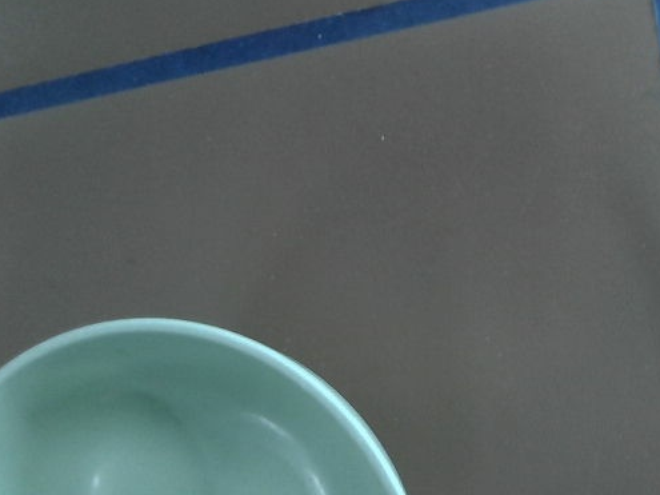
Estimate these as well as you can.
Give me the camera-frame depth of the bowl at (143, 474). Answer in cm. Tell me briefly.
Roughly 20.0 cm from the viewpoint.

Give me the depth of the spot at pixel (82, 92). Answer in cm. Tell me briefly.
Roughly 23.9 cm from the viewpoint.

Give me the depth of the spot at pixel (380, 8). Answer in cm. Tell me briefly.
Roughly 21.3 cm from the viewpoint.

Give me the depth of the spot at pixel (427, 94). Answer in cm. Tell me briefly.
Roughly 21.1 cm from the viewpoint.

